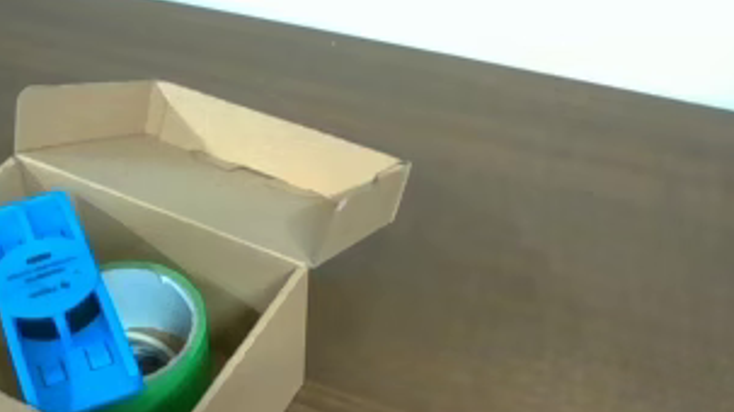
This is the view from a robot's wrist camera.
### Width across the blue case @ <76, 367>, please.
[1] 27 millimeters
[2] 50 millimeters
[2]

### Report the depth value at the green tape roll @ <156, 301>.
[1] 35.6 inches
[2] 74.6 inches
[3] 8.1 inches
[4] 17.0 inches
[4]

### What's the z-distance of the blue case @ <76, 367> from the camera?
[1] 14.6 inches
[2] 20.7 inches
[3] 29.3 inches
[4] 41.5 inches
[1]

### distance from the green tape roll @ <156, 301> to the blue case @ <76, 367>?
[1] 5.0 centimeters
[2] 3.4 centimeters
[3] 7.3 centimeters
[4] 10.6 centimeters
[3]

